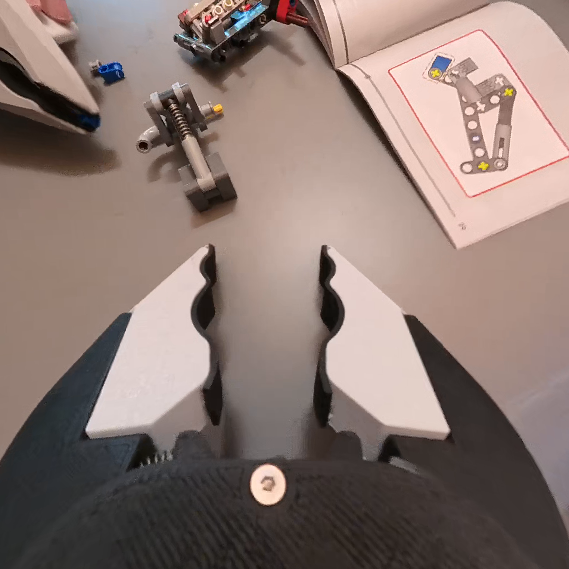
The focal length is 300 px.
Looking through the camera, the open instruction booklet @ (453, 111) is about 16.5 cm away.
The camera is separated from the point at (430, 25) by 18.7 cm.
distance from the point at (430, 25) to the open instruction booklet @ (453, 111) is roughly 7.0 cm
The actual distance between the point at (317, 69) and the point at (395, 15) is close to 5.1 cm.
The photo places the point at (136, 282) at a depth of 16.1 cm.
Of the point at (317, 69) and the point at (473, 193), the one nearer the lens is the point at (473, 193).
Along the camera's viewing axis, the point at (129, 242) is 16.8 cm out.
